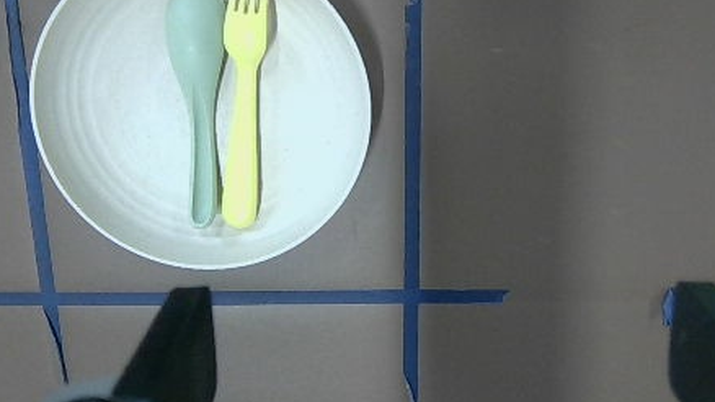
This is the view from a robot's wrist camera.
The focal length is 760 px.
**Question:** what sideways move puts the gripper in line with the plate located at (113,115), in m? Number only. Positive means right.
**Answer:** -0.19

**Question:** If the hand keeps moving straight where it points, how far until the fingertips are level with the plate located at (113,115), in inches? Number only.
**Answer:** 12

